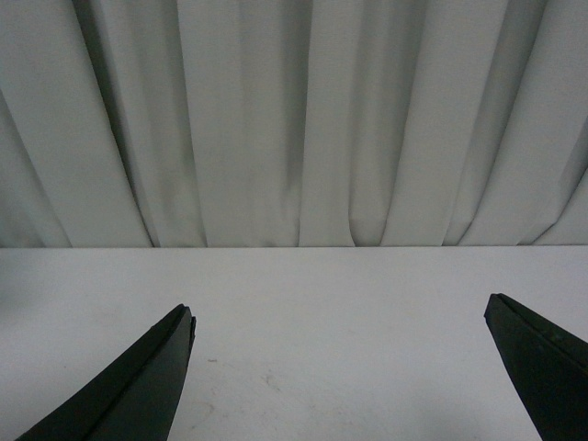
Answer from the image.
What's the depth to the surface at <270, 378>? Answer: ~37.6 cm
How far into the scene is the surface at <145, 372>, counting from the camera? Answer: ~7.4 cm
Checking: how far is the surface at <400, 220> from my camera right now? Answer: ~52.8 cm
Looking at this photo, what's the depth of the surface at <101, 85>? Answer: ~44.4 cm
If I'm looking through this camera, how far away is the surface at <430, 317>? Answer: ~44.9 cm
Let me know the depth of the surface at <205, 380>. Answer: ~37.3 cm
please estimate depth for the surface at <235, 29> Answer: ~37.5 cm
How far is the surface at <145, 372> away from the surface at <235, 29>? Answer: ~38.1 cm
